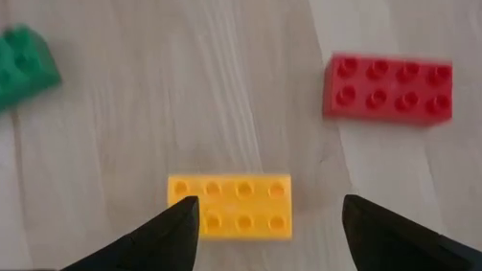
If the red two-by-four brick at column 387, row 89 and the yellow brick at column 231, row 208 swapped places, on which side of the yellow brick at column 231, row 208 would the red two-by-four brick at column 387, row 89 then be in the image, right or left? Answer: left
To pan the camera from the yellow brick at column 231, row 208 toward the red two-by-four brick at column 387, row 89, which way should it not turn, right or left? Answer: left
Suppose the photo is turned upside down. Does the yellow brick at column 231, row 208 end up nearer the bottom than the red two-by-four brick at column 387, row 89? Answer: no
